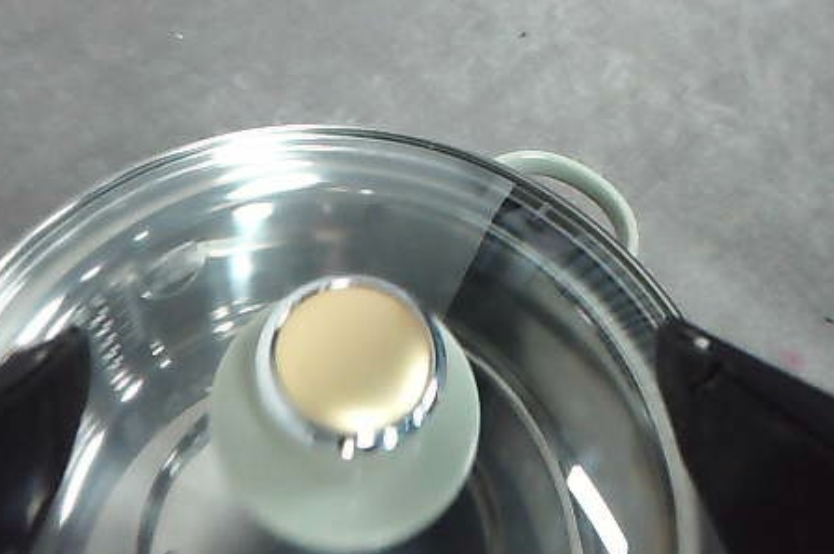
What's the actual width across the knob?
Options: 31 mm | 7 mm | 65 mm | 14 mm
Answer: 65 mm
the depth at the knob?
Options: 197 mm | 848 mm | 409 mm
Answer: 197 mm
